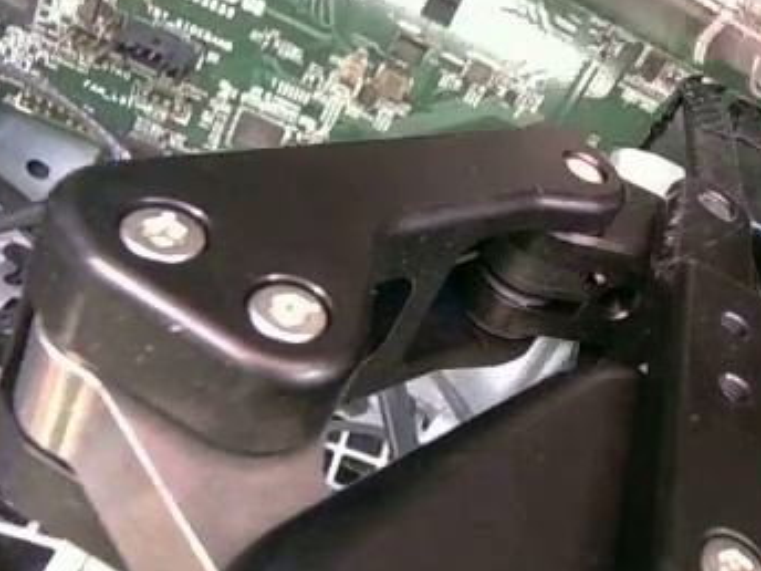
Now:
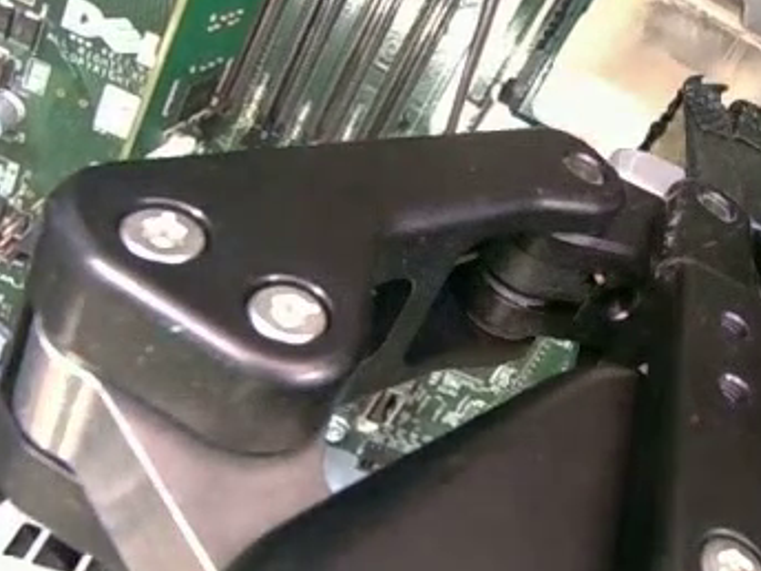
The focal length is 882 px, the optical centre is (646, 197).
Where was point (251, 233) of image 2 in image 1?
on the gripper
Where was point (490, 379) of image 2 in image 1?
hidden
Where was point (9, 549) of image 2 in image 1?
hidden
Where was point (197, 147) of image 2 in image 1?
out of view
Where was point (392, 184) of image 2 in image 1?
on the gripper
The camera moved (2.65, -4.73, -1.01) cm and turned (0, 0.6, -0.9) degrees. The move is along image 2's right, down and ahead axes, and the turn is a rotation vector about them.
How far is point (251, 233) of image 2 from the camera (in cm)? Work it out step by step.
Match in image 1: it moves with the camera, so can't triangulate
Depth by eye ≈ 7.4 cm
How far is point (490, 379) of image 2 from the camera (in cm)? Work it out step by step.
Match in image 1: hidden, so can't triangulate
Depth by eye ≈ 23.7 cm
